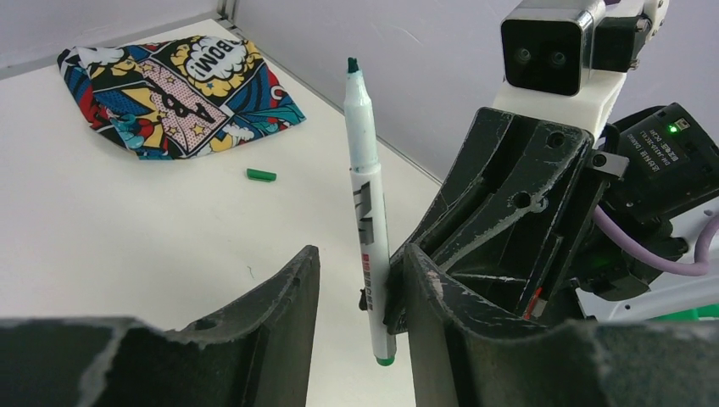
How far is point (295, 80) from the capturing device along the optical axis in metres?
0.699

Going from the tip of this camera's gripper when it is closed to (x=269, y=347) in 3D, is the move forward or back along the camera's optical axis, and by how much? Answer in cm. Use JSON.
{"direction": "back", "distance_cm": 8.1}

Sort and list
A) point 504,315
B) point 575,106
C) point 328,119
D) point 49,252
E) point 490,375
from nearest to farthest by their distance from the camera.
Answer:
1. point 490,375
2. point 504,315
3. point 575,106
4. point 49,252
5. point 328,119

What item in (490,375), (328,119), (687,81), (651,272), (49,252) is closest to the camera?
(490,375)

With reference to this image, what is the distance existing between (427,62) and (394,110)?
120mm

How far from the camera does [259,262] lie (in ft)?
1.497

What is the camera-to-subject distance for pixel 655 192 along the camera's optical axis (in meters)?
0.210

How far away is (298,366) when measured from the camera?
9.6cm

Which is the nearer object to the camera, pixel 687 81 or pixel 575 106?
pixel 575 106

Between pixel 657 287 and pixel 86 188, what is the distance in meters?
0.643

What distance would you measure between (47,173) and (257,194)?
0.763 feet

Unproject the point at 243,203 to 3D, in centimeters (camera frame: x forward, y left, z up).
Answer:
(49.5, 16.5, 0.1)

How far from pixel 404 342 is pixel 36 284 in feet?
1.319

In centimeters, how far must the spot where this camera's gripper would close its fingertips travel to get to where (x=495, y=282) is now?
7.5

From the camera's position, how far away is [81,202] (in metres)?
0.407

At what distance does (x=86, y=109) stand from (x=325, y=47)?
428 millimetres

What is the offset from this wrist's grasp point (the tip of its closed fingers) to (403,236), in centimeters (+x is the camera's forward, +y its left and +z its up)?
(43.6, -6.2, -3.2)

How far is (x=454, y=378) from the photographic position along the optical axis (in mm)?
62

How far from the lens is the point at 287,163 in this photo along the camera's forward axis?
1.869 ft

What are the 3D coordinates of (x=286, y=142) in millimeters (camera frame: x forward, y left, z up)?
(592, 128, 99)

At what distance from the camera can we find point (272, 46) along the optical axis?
2.556ft

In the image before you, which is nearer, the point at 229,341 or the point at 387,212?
the point at 229,341

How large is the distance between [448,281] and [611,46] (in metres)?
0.146

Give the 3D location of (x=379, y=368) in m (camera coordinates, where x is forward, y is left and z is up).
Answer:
(0.443, -0.017, -0.199)

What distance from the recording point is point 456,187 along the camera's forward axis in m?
0.180

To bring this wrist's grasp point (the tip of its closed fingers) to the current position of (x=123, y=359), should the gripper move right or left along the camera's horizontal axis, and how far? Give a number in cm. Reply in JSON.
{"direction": "left", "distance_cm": 2.0}

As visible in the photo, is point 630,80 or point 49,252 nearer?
point 49,252
